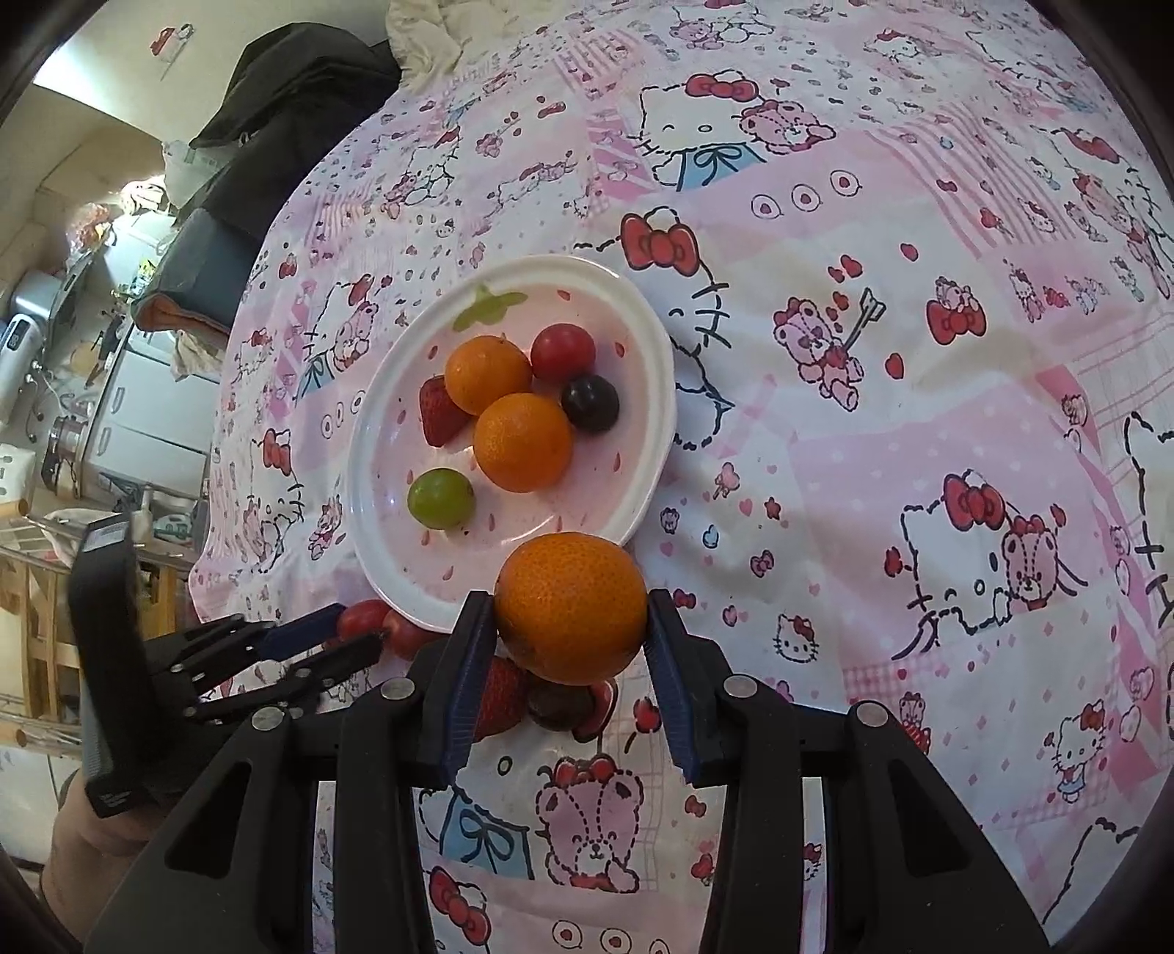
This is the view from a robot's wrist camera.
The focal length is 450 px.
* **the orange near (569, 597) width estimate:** 3.7 centimetres.
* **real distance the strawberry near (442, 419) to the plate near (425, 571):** 8.1 centimetres.
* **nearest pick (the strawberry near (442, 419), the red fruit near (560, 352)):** The red fruit.
